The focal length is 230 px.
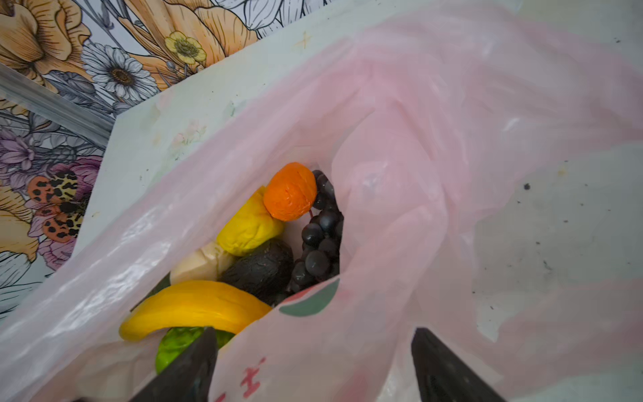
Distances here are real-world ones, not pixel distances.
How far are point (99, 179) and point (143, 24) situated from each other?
0.322 metres

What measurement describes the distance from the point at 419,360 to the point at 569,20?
300 millimetres

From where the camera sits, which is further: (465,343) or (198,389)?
(465,343)

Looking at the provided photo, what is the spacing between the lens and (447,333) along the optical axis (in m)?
0.173

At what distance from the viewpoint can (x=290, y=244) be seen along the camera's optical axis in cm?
25.3

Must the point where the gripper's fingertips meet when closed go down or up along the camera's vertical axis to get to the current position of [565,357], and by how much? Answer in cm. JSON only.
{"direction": "down", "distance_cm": 3.6}

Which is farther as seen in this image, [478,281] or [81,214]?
[81,214]

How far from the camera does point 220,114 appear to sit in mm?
379

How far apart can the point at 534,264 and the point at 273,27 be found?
456mm

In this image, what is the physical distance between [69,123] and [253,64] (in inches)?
19.41

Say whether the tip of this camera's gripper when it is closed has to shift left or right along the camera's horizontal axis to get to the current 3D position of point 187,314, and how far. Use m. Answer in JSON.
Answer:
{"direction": "left", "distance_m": 0.099}

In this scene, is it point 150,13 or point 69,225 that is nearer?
point 150,13

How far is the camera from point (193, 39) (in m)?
0.397

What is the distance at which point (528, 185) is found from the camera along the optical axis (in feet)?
0.583

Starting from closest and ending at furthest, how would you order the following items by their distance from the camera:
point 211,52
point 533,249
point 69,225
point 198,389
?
point 198,389 < point 533,249 < point 211,52 < point 69,225

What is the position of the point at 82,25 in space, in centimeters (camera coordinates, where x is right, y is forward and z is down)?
(-38.4, 37.5, -29.2)

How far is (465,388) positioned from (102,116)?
800 millimetres

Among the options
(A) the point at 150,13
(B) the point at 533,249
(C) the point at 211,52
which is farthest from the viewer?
(C) the point at 211,52

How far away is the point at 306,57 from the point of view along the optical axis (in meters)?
0.328

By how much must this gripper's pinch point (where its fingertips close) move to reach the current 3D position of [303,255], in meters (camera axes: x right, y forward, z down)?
(-0.009, 0.111, -0.014)

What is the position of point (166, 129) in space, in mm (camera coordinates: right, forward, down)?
(-288, 439, -153)

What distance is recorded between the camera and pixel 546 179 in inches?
6.85

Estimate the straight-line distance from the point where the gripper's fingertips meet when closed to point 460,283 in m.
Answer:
0.144

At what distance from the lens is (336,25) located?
321mm

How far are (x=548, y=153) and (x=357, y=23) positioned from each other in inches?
10.50

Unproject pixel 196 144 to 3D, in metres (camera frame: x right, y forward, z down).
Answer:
(-0.202, 0.383, -0.109)

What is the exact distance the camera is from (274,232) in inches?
9.23
